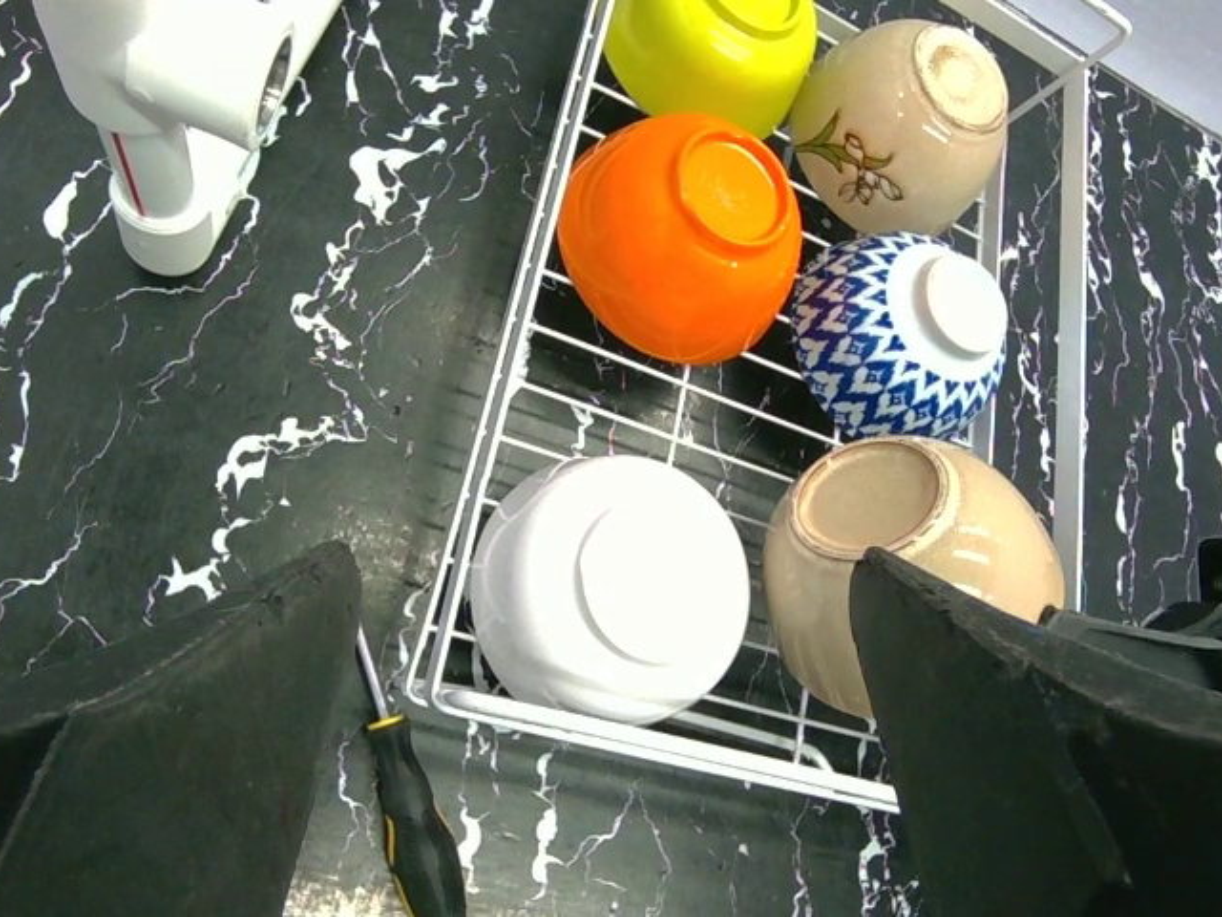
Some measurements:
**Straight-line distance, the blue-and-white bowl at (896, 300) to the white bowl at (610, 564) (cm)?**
19.0 centimeters

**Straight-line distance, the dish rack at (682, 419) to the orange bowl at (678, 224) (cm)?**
11.8 centimeters

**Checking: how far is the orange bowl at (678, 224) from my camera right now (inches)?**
12.9 inches

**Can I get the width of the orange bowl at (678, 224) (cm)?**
10.2 centimeters

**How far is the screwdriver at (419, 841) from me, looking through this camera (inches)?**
12.2 inches

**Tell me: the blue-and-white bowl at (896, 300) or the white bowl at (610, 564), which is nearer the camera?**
the white bowl

